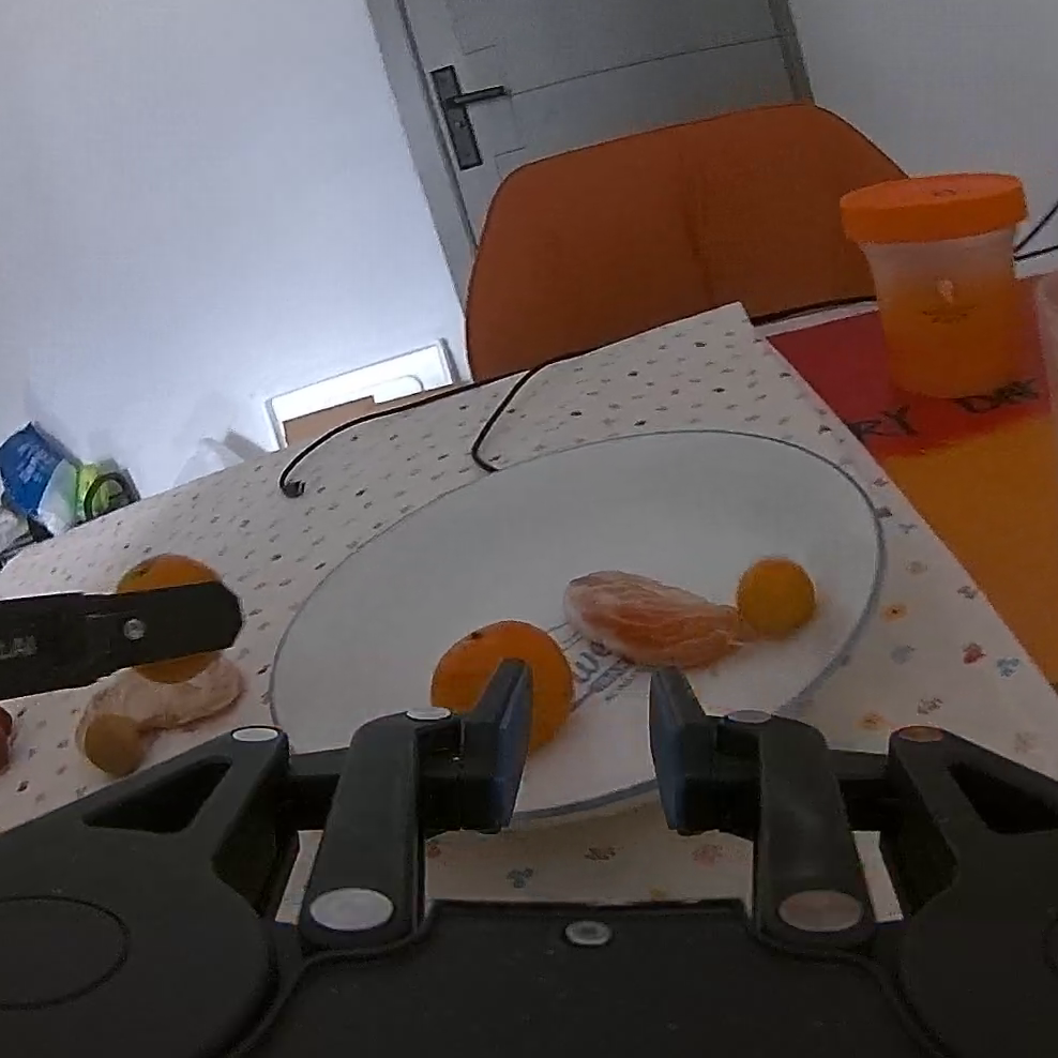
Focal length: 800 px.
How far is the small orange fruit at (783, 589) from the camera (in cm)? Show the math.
Actual span ~ 2.3 cm
Edges: (749, 624), (804, 570)
Span in the image = sqrt((804 - 749)**2 + (624 - 570)**2) = 77 px
Distance = focal length * actual span / span in the image = 800 * 2.3 / 77 = 23.9 cm
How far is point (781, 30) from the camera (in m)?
1.515
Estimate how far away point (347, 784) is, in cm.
7.8
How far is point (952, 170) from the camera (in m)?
1.123
